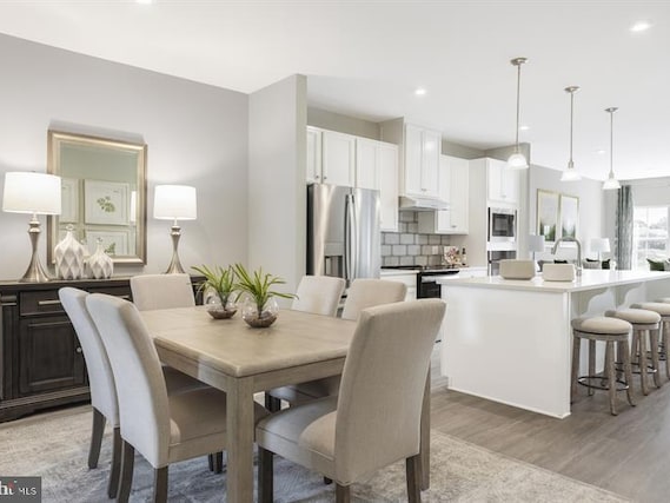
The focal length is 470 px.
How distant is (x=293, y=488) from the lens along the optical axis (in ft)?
7.12

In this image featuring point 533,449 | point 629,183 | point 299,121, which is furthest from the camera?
point 629,183

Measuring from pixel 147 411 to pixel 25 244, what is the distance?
249 centimetres

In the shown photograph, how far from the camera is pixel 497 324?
341cm

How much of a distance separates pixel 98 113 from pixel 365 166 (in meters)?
2.61

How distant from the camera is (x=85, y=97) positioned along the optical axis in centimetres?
371

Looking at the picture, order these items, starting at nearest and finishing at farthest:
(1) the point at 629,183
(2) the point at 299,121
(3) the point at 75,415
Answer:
(3) the point at 75,415
(2) the point at 299,121
(1) the point at 629,183

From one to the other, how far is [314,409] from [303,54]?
2811 millimetres

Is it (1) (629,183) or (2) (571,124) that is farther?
(1) (629,183)

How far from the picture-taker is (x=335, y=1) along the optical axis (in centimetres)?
288

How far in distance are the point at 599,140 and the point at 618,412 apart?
4590mm

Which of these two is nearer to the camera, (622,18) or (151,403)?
(151,403)

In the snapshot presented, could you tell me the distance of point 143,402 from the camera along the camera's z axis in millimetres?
1670

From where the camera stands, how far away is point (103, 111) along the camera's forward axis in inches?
150

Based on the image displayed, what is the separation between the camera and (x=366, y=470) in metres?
1.60

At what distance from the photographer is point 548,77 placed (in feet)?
13.4

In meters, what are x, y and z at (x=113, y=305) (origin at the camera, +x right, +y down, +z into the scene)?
(-0.73, 0.18, 1.56)

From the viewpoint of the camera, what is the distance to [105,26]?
126 inches

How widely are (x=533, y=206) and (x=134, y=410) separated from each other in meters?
7.89

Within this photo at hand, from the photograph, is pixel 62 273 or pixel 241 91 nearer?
pixel 62 273

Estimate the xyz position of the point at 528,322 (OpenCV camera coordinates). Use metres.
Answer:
(1.32, 0.48, 3.23)

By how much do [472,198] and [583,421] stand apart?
3967 millimetres

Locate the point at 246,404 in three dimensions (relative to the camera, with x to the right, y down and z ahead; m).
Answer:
(-0.29, 0.50, 1.54)
